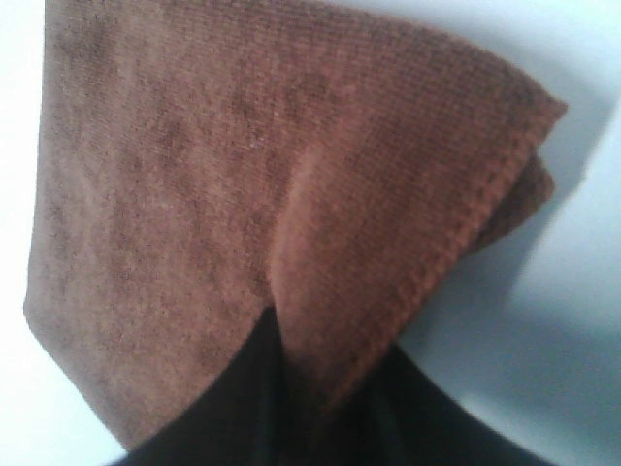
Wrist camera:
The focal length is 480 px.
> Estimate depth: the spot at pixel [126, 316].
167 millimetres from the camera.
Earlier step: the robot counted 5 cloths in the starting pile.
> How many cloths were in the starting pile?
There were 5 cloths in the starting pile.
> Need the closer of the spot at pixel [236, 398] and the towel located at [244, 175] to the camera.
The spot at pixel [236, 398], by the look of it.
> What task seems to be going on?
Possibly folding or handling a cloth
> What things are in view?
A brown cloth on a pale surface, and a blurry dark shape
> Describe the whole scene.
A brown, soft-looking cloth lies on a pale white-blue surface, with part of it folded over along the right side. A dark, blurry shape shows at the bottom edge, possibly part of the gripper.
